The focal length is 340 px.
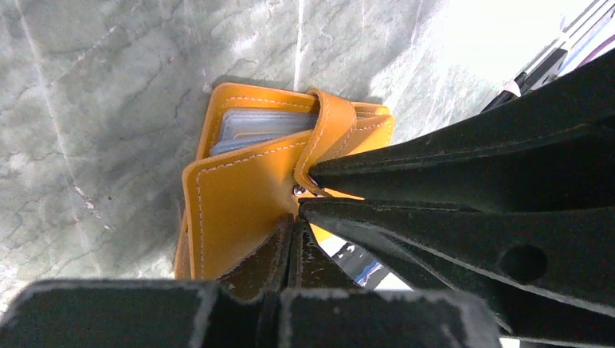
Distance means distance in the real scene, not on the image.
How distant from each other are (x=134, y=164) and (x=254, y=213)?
4.3 centimetres

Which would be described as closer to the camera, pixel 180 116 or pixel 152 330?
pixel 152 330

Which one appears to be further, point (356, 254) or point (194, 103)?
point (356, 254)

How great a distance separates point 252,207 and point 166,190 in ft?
0.10

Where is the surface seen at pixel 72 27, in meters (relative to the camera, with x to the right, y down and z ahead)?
(-0.053, -0.033, 0.077)

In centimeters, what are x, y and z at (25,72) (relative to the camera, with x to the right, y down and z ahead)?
(-6.2, -2.2, 7.6)

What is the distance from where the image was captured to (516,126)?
0.09 m

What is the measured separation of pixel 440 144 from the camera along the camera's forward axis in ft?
0.33

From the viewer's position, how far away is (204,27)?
0.321ft

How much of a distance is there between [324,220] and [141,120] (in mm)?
67

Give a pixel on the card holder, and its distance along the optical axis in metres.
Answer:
(235, 203), 0.115 metres

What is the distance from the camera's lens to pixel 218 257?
12.0cm

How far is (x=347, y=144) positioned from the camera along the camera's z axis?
5.69 inches

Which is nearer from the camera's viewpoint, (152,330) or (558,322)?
(152,330)

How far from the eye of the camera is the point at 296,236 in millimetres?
114

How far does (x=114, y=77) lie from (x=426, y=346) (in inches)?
3.66

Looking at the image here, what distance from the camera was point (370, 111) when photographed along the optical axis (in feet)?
0.56

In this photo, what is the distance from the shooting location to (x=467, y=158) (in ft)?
0.30
